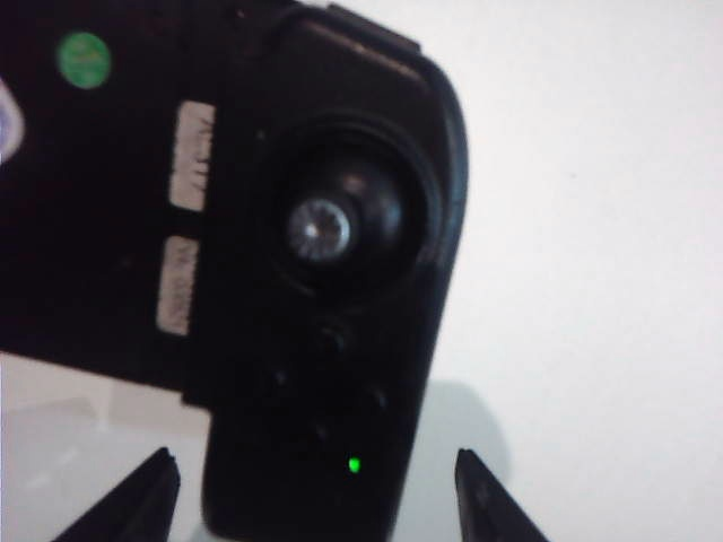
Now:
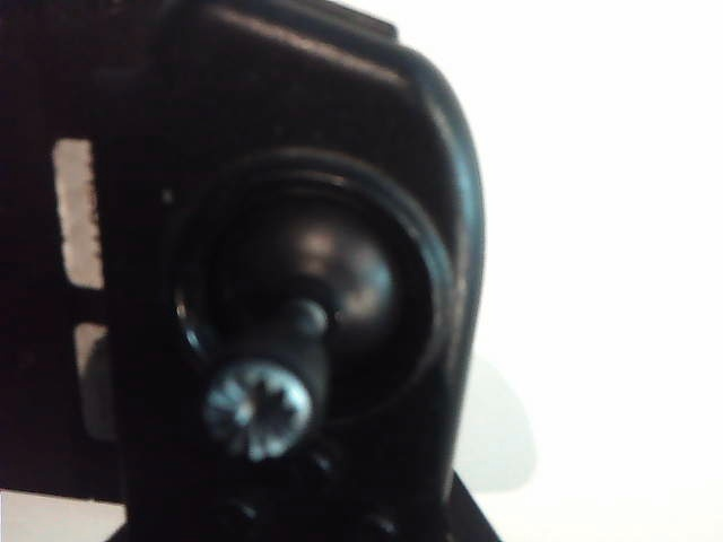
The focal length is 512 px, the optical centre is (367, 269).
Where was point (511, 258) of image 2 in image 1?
[496, 223]
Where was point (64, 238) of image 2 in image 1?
[174, 170]
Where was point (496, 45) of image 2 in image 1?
[493, 58]
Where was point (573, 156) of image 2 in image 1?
[548, 146]
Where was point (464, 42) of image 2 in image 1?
[470, 54]
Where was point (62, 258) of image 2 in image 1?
[169, 184]
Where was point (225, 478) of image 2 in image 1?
[274, 342]
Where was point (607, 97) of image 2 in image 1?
[575, 102]
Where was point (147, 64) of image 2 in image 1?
[255, 49]
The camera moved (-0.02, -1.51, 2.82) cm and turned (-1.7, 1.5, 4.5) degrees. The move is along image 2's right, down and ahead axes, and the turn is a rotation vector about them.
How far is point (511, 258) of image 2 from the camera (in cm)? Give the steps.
Match in image 1: (496, 223)
Lens distortion: small
Without the rotation = (496, 223) rotated by (1.7, -1.5, -4.5) degrees = (478, 199)
Shift in y = 199 - 258 = -59 px
Pixels from centre = 199 - 269 = -70 px
Depth = (focal length × move down - pixels from centre × move ahead) / shift = (512 × (-1.51) - (-70) × 2.82) / (-59) = (-773.12 - (-197.4)) / (-59) = -575.72 / (-59) = 9.8 cm
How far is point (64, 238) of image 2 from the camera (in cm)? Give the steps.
Match in image 1: (174, 170)
Lens distortion: small
Without the rotation = (174, 170) rotated by (1.7, -1.5, -4.5) degrees = (149, 169)
Shift in x = 149 - 64 = 85 px
Pixels from centre = 149 - 367 = -218 px
Depth = (focal length × move right - pixels from centre × move ahead) / shift = (512 × (-0.02) - (-218) × 2.82) / 85 = (-10.24 - (-614.76)) / 85 = 604.52 / 85 = 7.1 cm
